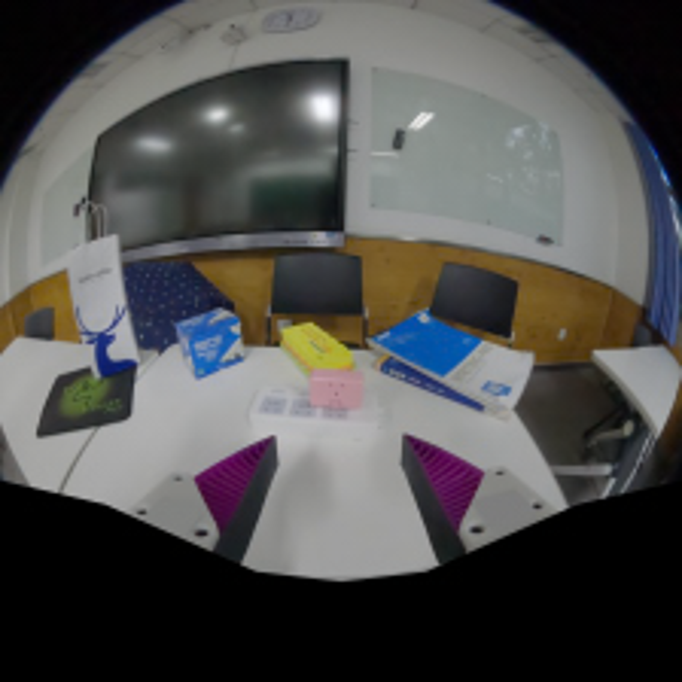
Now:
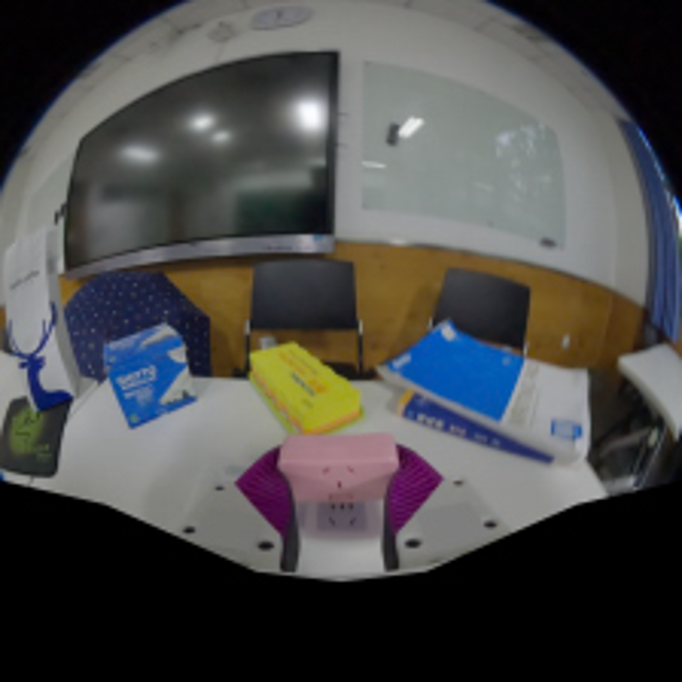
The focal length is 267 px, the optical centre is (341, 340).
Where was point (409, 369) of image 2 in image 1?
[387, 341]
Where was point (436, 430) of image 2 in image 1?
[400, 380]
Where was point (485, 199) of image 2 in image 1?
[484, 199]
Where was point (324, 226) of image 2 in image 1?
[336, 223]
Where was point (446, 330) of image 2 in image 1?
[422, 315]
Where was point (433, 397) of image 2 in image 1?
[400, 358]
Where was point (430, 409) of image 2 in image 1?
[398, 366]
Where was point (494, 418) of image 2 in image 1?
[440, 375]
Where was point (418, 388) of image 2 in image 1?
[391, 353]
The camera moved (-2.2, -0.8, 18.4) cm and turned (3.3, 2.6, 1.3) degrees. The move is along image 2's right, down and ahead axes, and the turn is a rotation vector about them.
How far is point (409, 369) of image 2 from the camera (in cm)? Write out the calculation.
Match in image 1: (387, 341)
Lens distortion: small
Corrected for the turn = (387, 341) rotated by (-3.3, -2.6, -1.3) degrees = (375, 355)
Disparity in x = 375 - 409 = -34 px
Pixels from centre = 375 - 341 = 34 px
Depth = (focal length · move right - pixels from centre · move ahead) / disparity = (267 · (-2.2) - 34 · 18.4) / (-34) = (-587.4 - 625.6) / (-34) = -1213 / (-34) = 35.7 cm
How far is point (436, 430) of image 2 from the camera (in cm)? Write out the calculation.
Match in image 1: (400, 380)
Lens distortion: too large to triangulate
Estimated depth ≈ 28.9 cm
